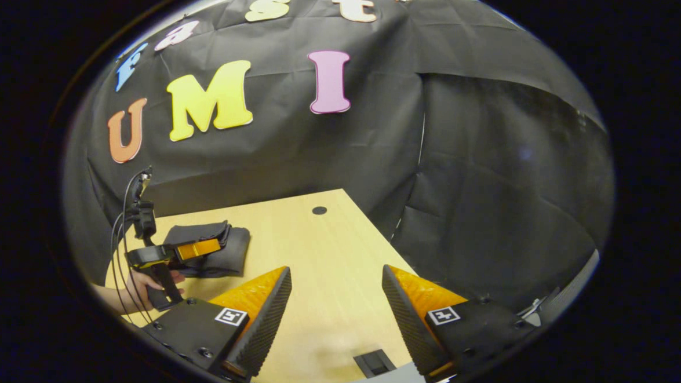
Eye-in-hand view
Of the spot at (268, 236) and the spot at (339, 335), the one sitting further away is the spot at (268, 236).
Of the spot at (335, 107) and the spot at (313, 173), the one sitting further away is the spot at (313, 173).
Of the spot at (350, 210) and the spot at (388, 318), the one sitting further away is the spot at (350, 210).
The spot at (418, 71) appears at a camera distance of sixty centimetres.
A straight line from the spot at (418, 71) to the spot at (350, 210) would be seventy-four centimetres long.
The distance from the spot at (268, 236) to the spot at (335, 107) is fifty-four centimetres.
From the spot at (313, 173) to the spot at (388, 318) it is sixty-two centimetres.
